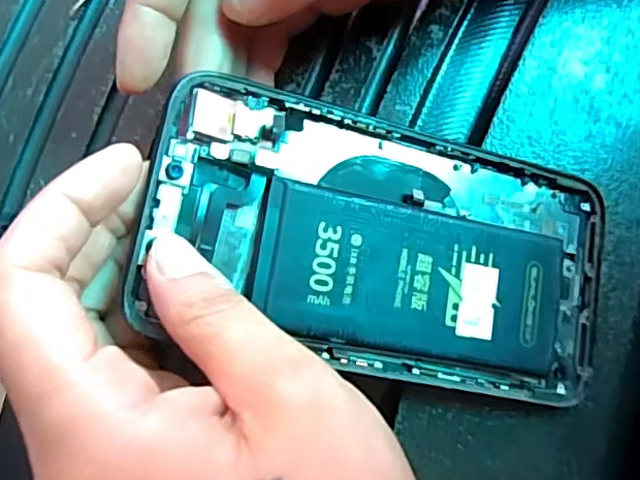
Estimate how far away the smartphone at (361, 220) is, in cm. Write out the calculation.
Edges: (144, 198), (598, 277)
Physical size across the view ~ 14.3 cm
Size in pixels = sqrt((598 - 144)**2 + (277 - 198)**2) = 461 px
Focal length ~ 610 px
Distance = focal length * physical size / size in pixels = 610 * 14.3 / 461 = 18.9 cm
